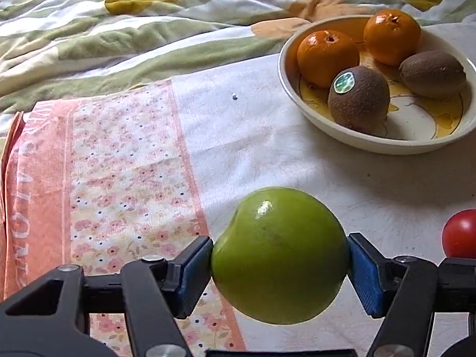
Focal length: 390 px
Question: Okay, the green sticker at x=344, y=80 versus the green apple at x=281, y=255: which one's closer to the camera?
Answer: the green apple

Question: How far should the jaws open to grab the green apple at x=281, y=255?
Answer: 4.4cm

